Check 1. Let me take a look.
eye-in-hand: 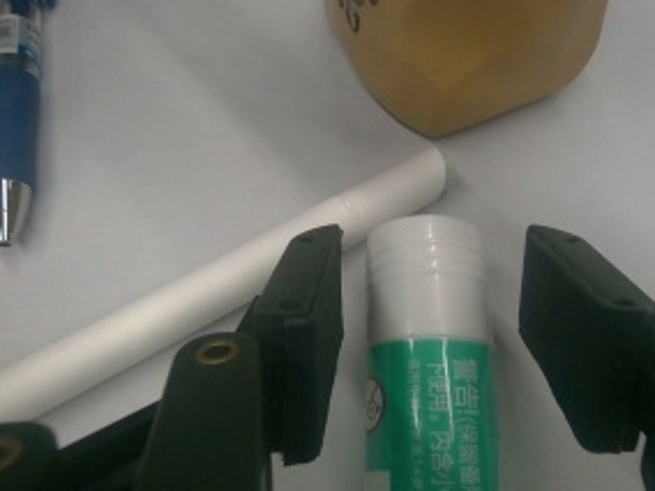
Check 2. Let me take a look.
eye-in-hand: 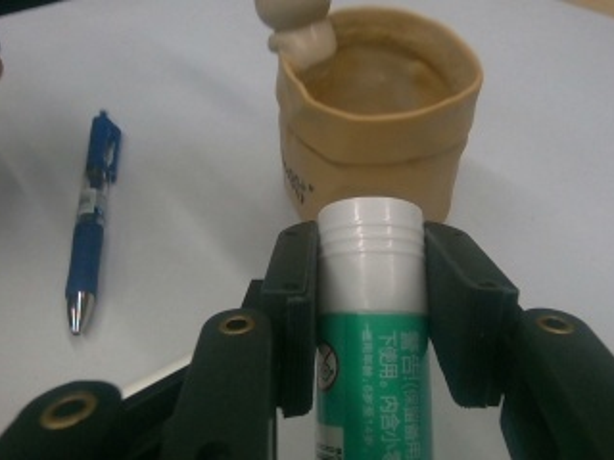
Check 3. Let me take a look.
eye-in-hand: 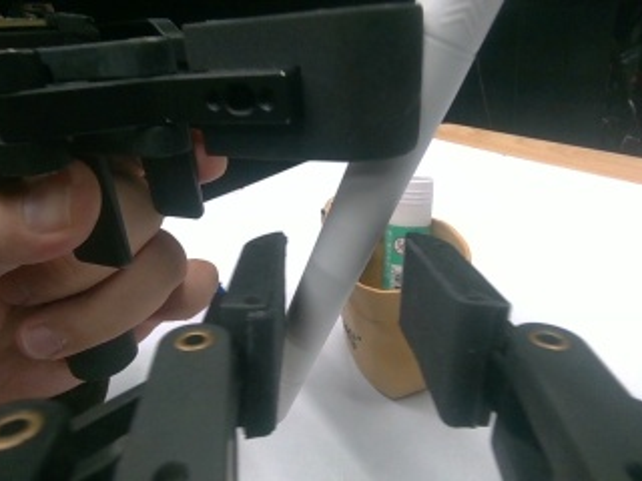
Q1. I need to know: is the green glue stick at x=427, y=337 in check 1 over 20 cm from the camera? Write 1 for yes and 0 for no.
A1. 0

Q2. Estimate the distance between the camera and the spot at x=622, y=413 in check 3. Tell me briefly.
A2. Maybe 6.9 cm.

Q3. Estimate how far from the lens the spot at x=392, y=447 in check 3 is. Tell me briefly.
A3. 22.1 cm, roughly.

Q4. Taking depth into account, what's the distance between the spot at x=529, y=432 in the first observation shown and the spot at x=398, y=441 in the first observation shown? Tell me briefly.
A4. That's roughly 3.7 cm.

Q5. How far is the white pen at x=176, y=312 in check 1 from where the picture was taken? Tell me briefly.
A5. Estimated at 11.3 cm.

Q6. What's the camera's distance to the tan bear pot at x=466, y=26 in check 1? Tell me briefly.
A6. Around 10.1 cm.

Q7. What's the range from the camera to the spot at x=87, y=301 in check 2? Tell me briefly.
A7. Somewhere near 16.8 cm.

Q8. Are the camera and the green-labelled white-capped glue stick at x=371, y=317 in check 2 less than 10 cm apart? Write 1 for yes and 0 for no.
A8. 1

